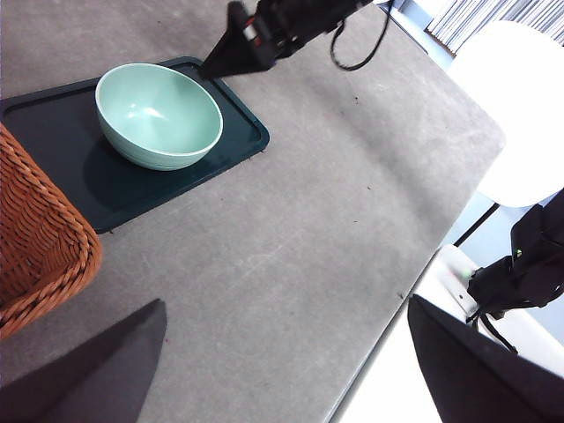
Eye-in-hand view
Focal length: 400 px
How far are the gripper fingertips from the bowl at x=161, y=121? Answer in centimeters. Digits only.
39.1

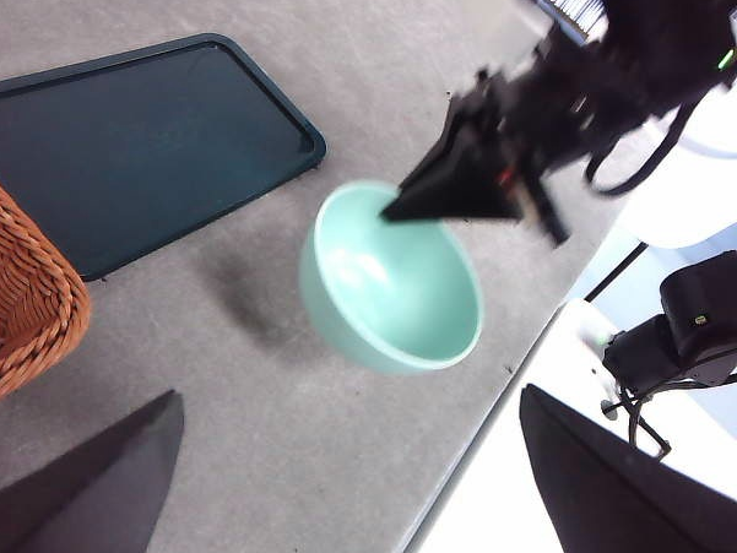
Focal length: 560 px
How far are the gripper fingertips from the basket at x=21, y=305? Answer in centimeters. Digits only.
25.1

